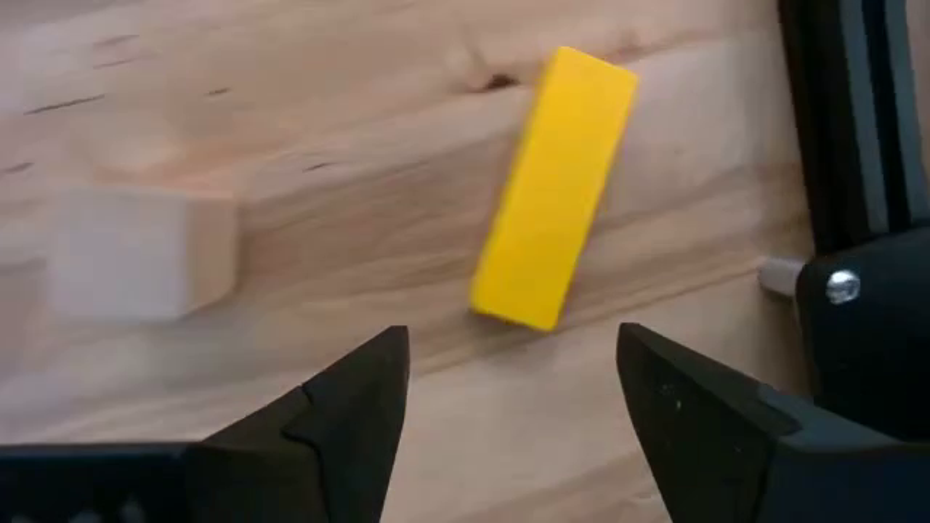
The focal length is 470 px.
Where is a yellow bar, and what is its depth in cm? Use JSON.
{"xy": [555, 186], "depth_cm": 13.1}
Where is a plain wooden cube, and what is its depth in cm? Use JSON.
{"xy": [138, 253], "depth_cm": 10.5}
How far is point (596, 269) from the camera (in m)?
0.15
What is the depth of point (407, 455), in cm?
15.2
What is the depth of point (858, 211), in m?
0.13
